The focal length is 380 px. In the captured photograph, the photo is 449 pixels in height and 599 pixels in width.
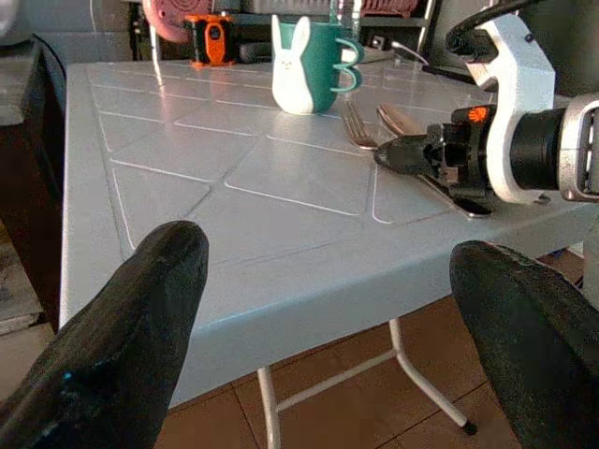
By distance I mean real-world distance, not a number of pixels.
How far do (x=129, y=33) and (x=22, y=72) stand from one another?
0.408 m

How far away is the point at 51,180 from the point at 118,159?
0.286 m

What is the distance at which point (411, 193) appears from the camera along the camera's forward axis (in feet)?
0.899

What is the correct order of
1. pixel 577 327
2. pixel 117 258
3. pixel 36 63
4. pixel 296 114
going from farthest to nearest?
pixel 36 63, pixel 296 114, pixel 117 258, pixel 577 327

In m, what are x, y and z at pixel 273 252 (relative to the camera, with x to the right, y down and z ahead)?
(-0.016, 0.016, 0.203)

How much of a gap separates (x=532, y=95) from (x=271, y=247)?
0.560 ft

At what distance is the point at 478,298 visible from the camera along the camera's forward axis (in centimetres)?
8.8

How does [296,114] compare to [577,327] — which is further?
[296,114]

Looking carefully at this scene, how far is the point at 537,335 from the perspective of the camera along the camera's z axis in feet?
0.222

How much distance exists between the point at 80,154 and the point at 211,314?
0.229 m

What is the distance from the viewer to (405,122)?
0.380 metres

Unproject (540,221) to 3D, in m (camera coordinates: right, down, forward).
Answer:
(0.156, -0.001, 0.248)

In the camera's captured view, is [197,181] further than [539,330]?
Yes

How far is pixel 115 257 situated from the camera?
191mm

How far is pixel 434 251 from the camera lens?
21.4cm

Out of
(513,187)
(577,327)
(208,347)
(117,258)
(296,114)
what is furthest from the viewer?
(296,114)

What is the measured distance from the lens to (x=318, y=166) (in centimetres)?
30.8

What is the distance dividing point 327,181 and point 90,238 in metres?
0.160

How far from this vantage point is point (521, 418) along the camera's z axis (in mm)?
72

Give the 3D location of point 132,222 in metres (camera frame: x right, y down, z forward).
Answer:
(-0.101, 0.000, 0.221)

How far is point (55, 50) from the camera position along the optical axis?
931 millimetres

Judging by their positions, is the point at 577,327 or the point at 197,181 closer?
the point at 577,327

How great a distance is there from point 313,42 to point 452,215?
9.58 inches
